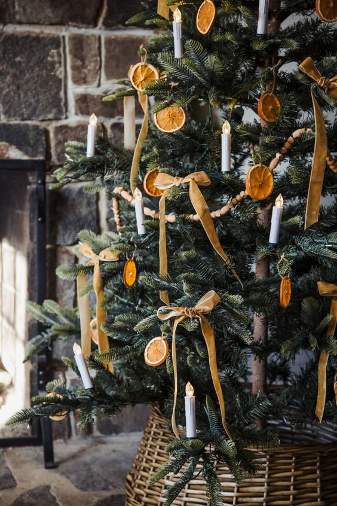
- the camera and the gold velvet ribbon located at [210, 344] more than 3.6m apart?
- no
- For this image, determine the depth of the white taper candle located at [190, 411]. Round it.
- I'd estimate 1.5m.
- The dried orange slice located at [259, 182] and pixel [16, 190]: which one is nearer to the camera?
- It's the dried orange slice located at [259, 182].
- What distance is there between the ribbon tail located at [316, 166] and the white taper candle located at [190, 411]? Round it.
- approx 0.5m
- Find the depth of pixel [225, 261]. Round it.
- Roughly 1.6m from the viewpoint.
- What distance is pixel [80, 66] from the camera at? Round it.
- 2.2m, roughly.
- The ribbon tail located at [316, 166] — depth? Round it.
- Around 1.6m.
